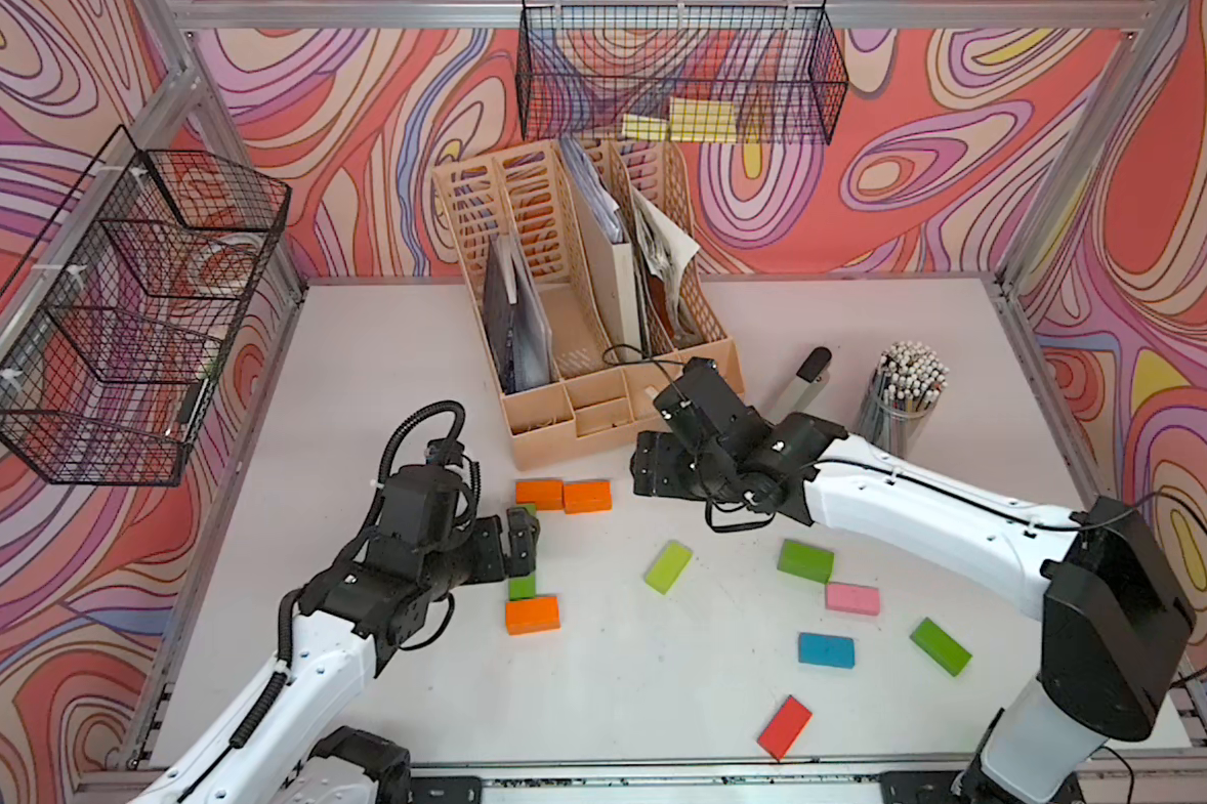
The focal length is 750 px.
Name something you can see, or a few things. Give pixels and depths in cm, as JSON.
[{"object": "orange block", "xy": [587, 497], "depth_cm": 96.8}, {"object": "green block", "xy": [798, 557], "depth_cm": 90.5}, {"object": "red block", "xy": [788, 721], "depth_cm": 80.3}, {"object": "orange block by organizer", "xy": [546, 494], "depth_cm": 96.3}, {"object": "orange block", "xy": [536, 616], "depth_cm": 89.0}, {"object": "green block", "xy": [927, 634], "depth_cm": 86.3}]
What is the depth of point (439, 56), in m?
0.984
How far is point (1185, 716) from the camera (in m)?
0.835
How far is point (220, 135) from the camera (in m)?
1.026
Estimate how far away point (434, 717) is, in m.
0.839
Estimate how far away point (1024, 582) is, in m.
0.471
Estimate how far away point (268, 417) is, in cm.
107.5
